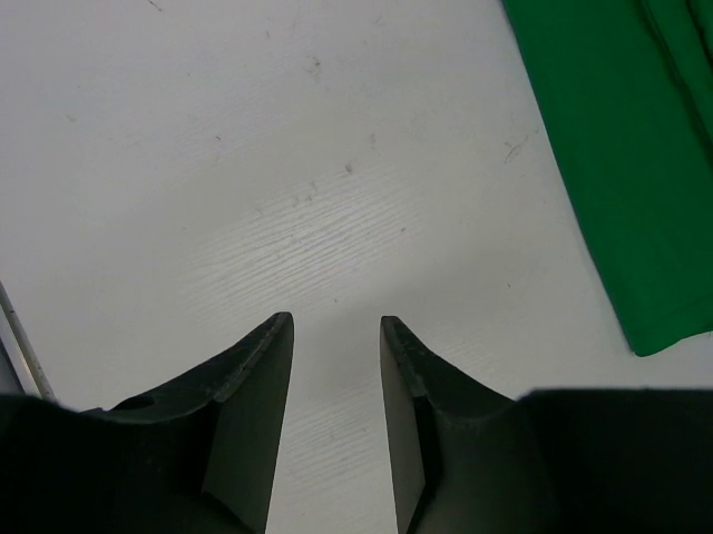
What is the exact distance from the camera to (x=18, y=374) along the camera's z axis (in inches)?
13.29

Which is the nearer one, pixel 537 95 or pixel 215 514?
pixel 215 514

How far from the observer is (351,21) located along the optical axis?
338 millimetres

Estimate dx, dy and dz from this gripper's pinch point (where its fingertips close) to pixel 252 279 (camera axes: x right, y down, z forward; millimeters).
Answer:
(-70, -12, 184)

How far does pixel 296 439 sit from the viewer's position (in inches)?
13.07

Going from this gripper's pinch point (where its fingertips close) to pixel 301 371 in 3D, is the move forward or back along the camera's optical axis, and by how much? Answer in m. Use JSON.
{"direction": "forward", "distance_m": 0.183}

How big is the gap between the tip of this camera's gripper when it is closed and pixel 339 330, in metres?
0.186

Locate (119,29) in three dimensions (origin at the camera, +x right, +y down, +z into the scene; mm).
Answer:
(-180, -190, 334)

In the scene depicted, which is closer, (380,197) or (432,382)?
(432,382)

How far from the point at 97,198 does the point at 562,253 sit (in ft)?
1.188

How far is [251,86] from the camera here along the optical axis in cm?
33.5

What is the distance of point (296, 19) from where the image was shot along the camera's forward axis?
0.337 meters

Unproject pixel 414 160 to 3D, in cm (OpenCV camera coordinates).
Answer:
(4.9, -8.8, 33.7)

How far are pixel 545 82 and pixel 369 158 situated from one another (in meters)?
0.150

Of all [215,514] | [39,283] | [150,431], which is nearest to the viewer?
[150,431]

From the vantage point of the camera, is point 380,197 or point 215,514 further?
point 380,197

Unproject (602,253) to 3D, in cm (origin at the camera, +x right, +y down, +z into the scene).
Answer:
(19.5, -1.6, 33.6)

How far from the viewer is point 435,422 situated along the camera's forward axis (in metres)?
0.064

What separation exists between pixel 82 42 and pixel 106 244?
15.8 cm

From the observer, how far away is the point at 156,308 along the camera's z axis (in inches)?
13.05

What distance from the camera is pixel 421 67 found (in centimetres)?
33.8

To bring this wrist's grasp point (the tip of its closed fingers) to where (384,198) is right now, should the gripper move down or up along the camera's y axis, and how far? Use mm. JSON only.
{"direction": "up", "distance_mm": 75}

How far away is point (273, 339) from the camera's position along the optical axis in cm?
11.8

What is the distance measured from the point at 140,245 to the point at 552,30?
36.0cm

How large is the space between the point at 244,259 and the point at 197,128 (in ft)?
0.354

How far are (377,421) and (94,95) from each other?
1.093 feet

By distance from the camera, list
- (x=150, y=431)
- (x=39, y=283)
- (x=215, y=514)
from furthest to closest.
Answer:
(x=39, y=283) → (x=215, y=514) → (x=150, y=431)
